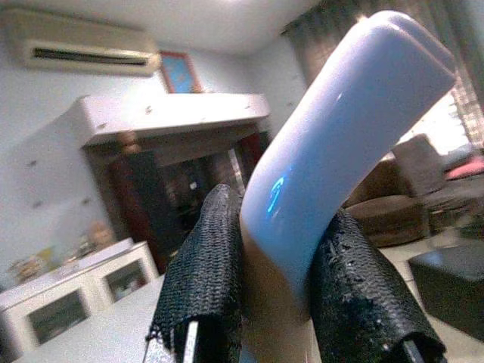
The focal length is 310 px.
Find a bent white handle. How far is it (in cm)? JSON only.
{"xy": [389, 69], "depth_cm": 6.4}
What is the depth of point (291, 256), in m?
0.070
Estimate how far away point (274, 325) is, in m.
0.077
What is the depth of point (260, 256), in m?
0.071
